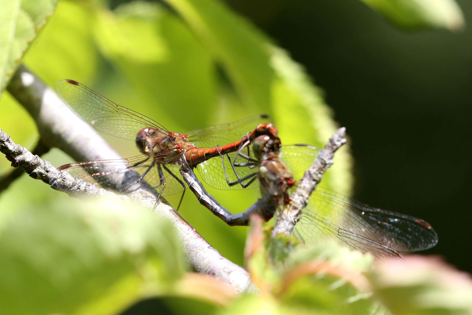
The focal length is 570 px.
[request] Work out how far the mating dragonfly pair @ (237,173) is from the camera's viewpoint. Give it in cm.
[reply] 12.1 cm
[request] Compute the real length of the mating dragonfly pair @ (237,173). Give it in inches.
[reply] 3.4 in
